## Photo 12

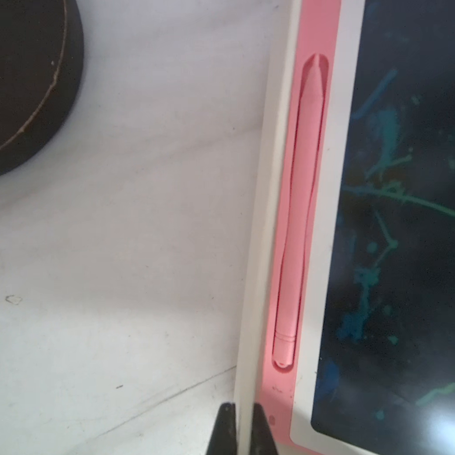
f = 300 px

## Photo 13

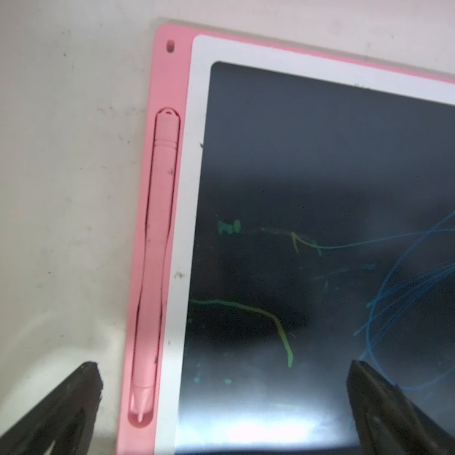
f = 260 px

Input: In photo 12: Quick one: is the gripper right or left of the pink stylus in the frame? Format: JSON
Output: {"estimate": "left"}
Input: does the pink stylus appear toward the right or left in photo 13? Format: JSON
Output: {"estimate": "left"}
